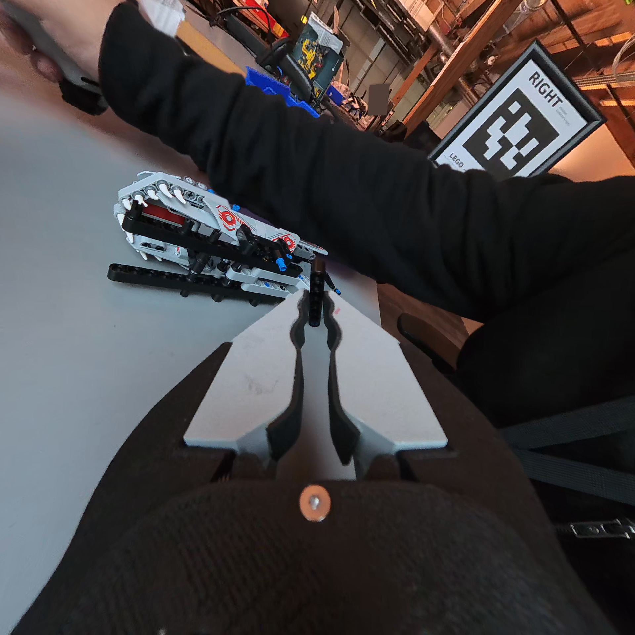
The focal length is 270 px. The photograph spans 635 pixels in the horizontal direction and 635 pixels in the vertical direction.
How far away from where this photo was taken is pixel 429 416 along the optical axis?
70 millimetres

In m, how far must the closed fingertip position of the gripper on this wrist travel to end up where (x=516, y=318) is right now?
0.253

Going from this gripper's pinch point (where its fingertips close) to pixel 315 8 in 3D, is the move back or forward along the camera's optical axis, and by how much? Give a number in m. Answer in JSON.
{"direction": "forward", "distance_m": 4.197}

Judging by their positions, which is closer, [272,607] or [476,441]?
[272,607]

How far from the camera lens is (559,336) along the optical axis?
24.0cm

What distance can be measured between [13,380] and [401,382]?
0.155 metres

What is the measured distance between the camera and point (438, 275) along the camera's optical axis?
1.026ft

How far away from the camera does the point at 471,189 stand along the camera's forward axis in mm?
283

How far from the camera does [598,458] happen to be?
193 millimetres

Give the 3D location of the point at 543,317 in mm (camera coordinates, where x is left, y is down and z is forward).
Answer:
(-217, 0, 256)

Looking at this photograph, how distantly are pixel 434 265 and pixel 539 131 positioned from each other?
0.653 m

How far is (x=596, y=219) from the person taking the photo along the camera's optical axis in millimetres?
229

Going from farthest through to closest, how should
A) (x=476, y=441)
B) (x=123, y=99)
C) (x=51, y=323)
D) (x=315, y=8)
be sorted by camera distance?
(x=315, y=8) > (x=123, y=99) > (x=51, y=323) > (x=476, y=441)

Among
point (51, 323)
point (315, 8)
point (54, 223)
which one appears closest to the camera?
point (51, 323)

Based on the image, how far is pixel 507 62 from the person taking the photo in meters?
4.541

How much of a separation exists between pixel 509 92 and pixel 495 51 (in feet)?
20.002

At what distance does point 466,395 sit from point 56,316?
358 millimetres

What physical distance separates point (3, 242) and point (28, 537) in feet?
0.466

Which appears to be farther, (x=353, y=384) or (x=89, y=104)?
(x=89, y=104)

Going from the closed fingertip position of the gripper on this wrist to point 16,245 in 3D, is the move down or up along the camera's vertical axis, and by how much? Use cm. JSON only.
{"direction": "up", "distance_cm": 2.3}

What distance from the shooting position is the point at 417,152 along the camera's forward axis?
29.0cm

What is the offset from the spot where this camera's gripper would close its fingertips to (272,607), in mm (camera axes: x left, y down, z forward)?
(6, 57, -114)

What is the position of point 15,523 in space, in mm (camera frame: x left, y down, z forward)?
(102, 69, 90)

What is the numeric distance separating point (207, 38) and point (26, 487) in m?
0.707

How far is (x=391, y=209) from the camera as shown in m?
0.283

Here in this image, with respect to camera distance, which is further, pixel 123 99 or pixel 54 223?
pixel 123 99

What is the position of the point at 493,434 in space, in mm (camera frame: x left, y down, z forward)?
(-44, 29, 66)
